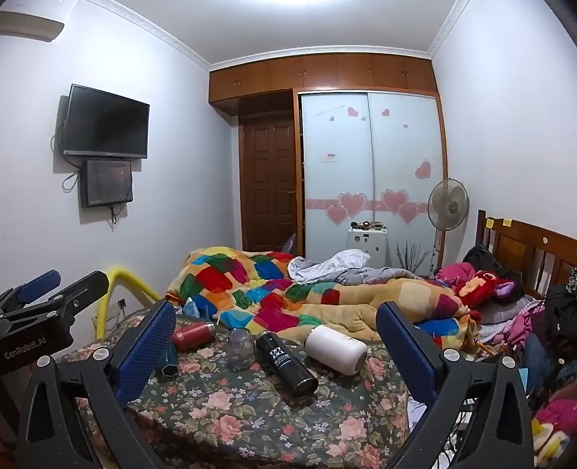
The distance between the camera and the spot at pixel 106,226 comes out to 1.25 m.
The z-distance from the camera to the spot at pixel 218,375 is 0.48 m.
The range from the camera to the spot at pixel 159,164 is 1.75 m.
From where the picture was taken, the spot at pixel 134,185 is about 1.49 m away.
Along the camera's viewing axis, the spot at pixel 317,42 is 1.91 m out.
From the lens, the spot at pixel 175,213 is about 2.03 m away.
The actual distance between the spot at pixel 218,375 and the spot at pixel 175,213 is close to 1.86 m.
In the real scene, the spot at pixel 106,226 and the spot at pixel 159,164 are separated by 0.75 m, point to point.
